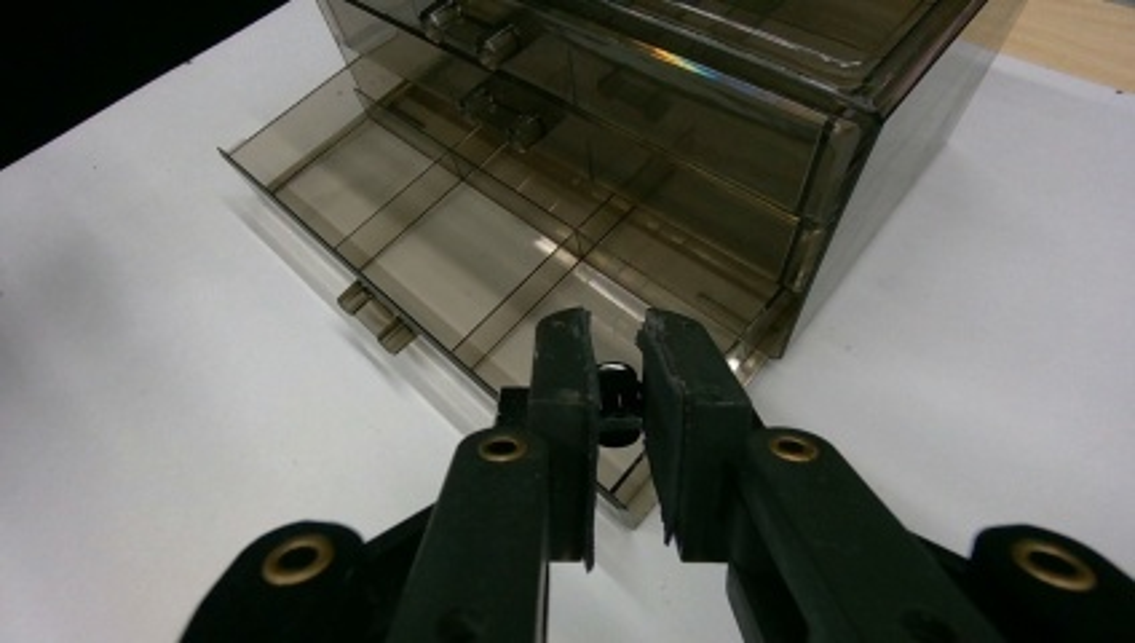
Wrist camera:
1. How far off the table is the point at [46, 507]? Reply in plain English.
It's 0.000 m up.
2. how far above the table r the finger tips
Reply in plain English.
I'd estimate 0.083 m.
